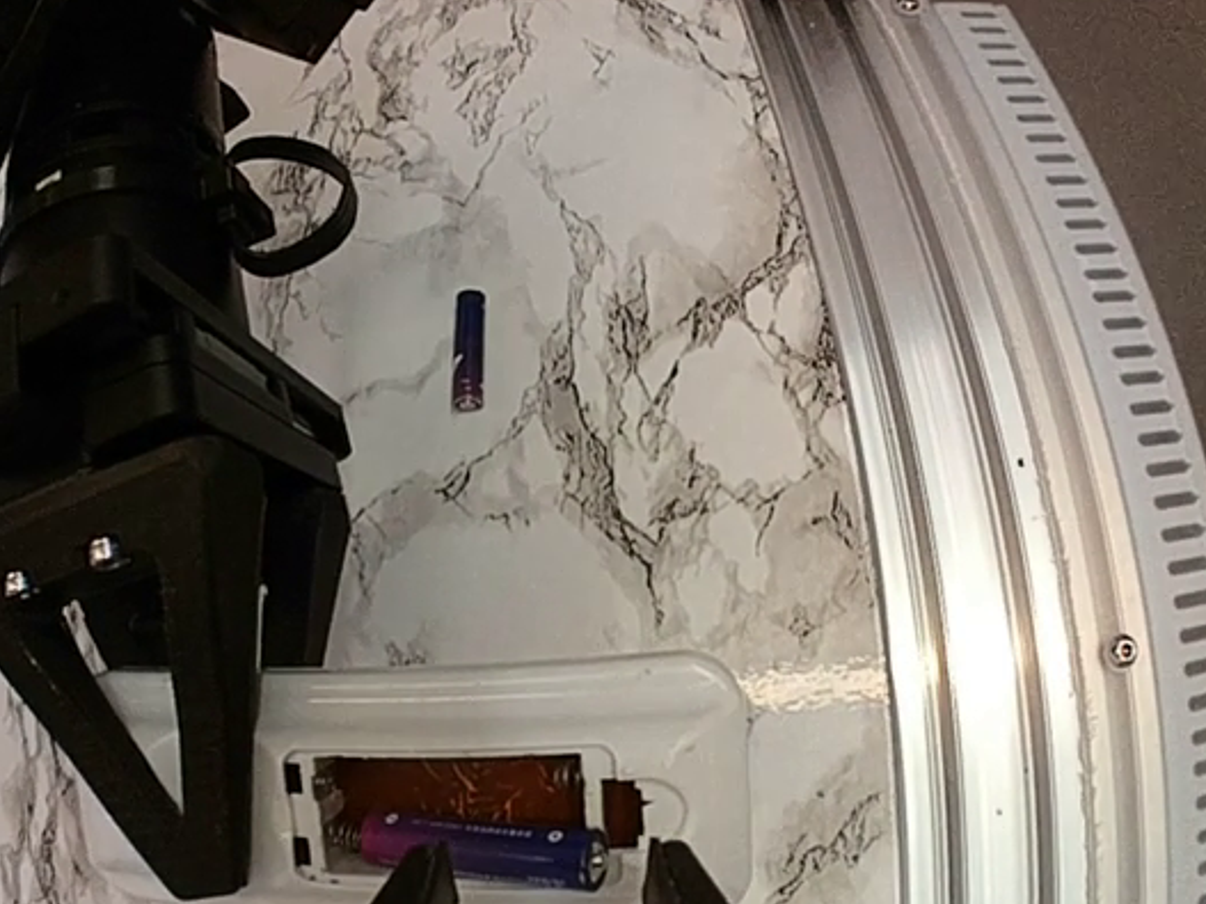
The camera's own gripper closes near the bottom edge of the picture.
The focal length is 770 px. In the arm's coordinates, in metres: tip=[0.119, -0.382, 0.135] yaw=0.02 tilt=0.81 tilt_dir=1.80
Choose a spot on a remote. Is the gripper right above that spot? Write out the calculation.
Remote: at (687, 724)
Going straight down, the gripper lands at: (573, 861)
Gap right in the picture ≈ 0.017 m
Gap up in the picture ≈ 0.021 m
Picture right, in the arm's axes = (cos(yaw), sin(yaw)) = (cos(0.02), sin(0.02)) = (1.000, 0.020)
Picture up, in the arm's axes = (-sin(yaw), cos(yaw)) = (-0.020, 1.000)
Move = gap right × picture right + gap up × picture up = 0.017 × (1.000, 0.020) + 0.021 × (-0.020, 1.000) = (0.017, 0.021) m
Goal = tip + move = (0.119, -0.382) + (0.017, 0.021) = (0.136, -0.361) m
Distance to move = √(0.017² + 0.021²) = 0.027 m
Lined up (within 0.02 m)? 0.027 ≥ 0.02, so no
